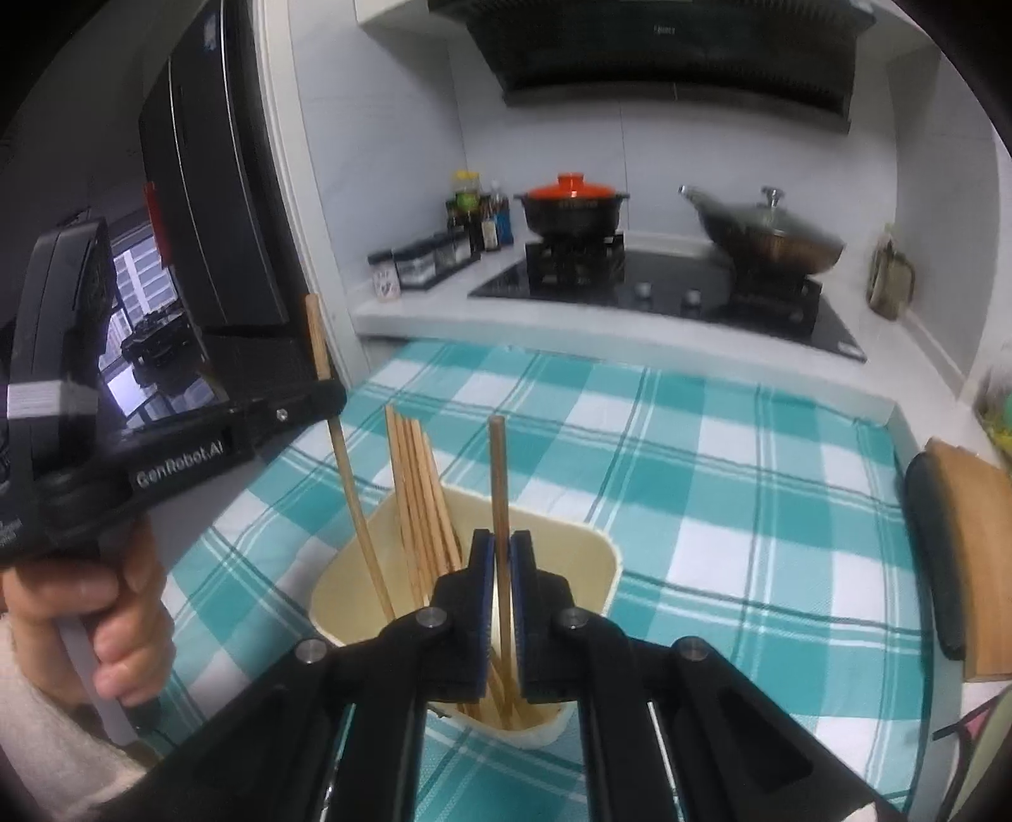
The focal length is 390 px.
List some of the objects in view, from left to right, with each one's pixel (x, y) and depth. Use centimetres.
- spice jar: [384, 278], 74.8 cm
- spice jar: [415, 263], 77.3 cm
- sauce bottle: [489, 231], 97.6 cm
- black pot: [573, 219], 67.4 cm
- black gas stove: [606, 273], 71.7 cm
- teal checkered tablecloth: [767, 527], 31.7 cm
- black pot: [767, 237], 45.9 cm

